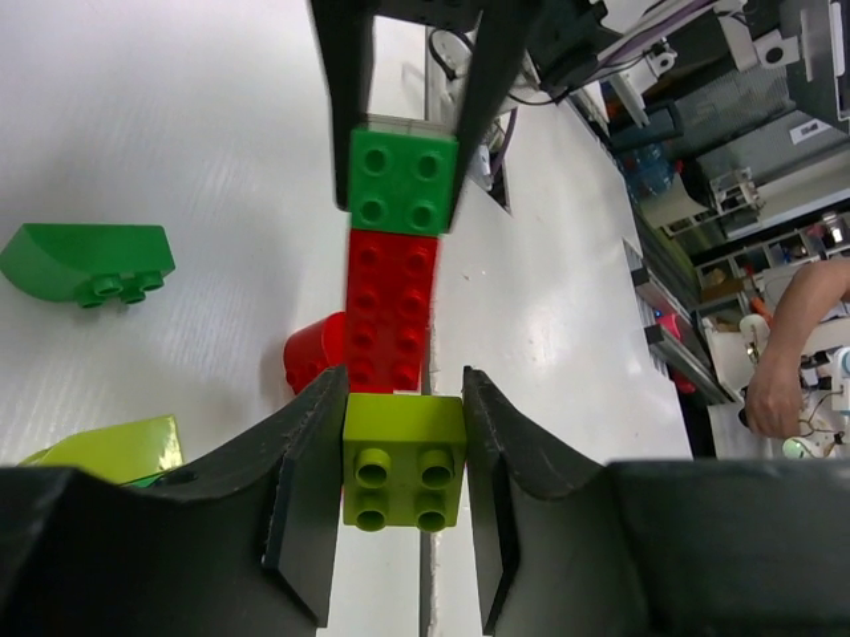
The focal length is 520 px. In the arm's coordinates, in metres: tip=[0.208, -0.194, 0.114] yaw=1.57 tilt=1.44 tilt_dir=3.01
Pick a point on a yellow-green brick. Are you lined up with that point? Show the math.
Yellow-green brick: at (403, 438)
Spot straight below the gripper: (209, 460)
Gap right in the picture ~ -0.013 m, ignoring height (the point only appears right of the landing spot because of the viewpoint)
Gap up in the picture ~ -0.022 m, ignoring height (the point only appears above the landing spot because of the viewpoint)
Picture right, in the arm's axes = (cos(yaw), sin(yaw)) = (cos(1.57), sin(1.57)) = (0.001, 1.000)
Picture up, in the arm's axes = (-sin(yaw), cos(yaw)) = (-1.000, 0.001)
Move = gap right * picture right + gap up * picture up = -0.013 * (0.001, 1.000) + (-0.022) * (-1.000, 0.001) = (0.022, -0.013) m
Target = tip + move = (0.208, -0.194) + (0.022, -0.013) = (0.230, -0.207) m
Length of the move = sqrt(0.022**2 + (-0.013)**2) = 0.026 m
Lined up (within 0.02 m)? 0.026 >= 0.02, so no
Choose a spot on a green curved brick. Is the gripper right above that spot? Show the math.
Green curved brick: at (86, 264)
Spot straight below the gripper: (209, 460)
Gap right in the picture ~ -0.072 m
Gap up in the picture ~ 0.049 m
Picture right, in the arm's axes = (cos(yaw), sin(yaw)) = (cos(1.57), sin(1.57)) = (0.001, 1.000)
Picture up, in the arm's axes = (-sin(yaw), cos(yaw)) = (-1.000, 0.001)
Move = gap right * picture right + gap up * picture up = -0.072 * (0.001, 1.000) + 0.049 * (-1.000, 0.001) = (-0.049, -0.072) m
Target = tip + move = (0.208, -0.194) + (-0.049, -0.072) = (0.159, -0.266) m
Length of the move = sqrt((-0.049)**2 + (-0.072)**2) = 0.087 m
Lined up (within 0.02 m)? 0.087 >= 0.02, so no
